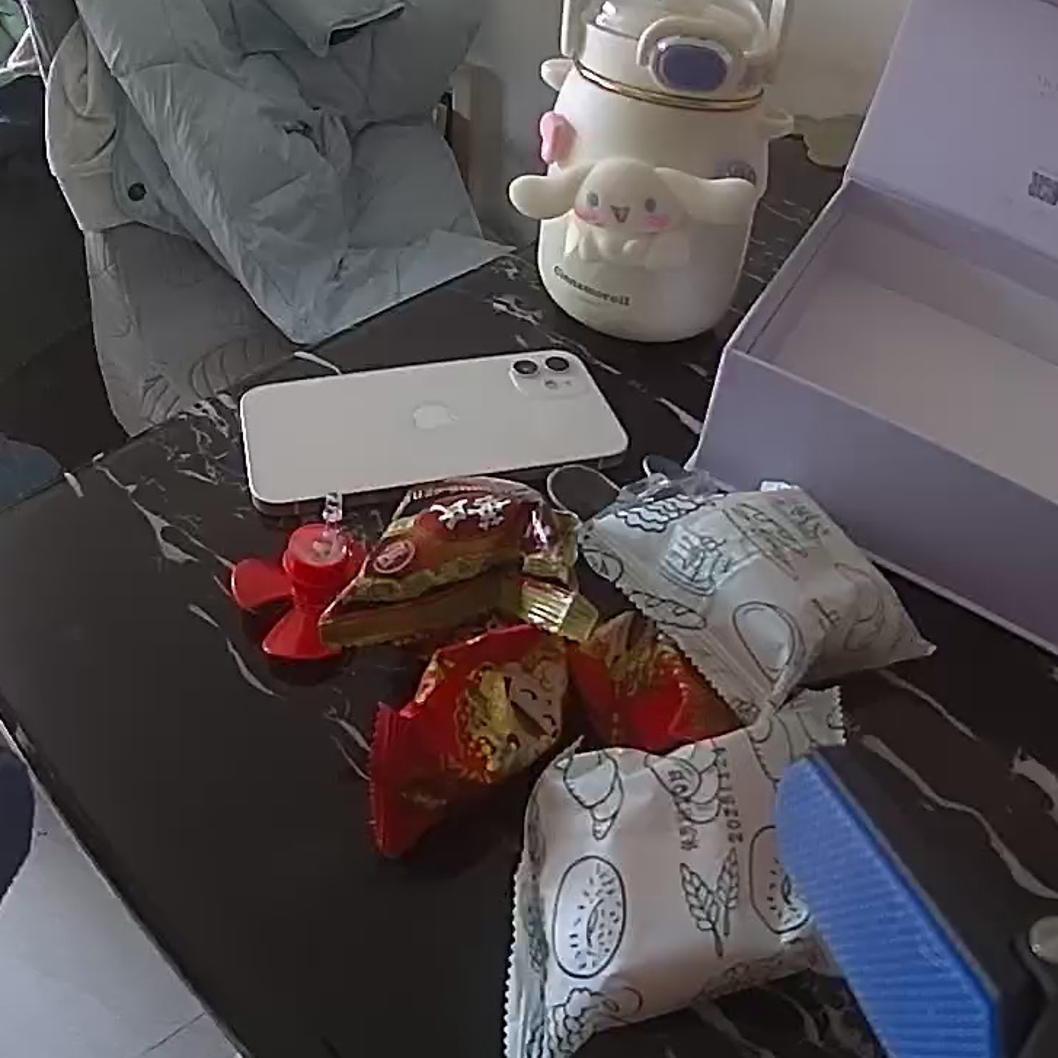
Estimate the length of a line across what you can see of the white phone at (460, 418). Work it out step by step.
Physical size ≈ 14.7 cm
Opposite edges: (245, 452), (603, 396)
Apparent size = √((603 − 245)² + (452 − 396)²) = 362 px
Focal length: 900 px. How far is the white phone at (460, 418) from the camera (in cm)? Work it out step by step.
Depth = focal length × physical size ÷ apparent size = 900 × 14.7 ÷ 362 = 36.5 cm
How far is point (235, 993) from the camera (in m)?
0.201
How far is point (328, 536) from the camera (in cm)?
27.5
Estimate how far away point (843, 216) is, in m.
0.443
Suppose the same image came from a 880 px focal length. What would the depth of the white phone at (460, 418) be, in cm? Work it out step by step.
Depth = focal length × physical size ÷ apparent size = 880 × 14.7 ÷ 362 = 35.7 cm
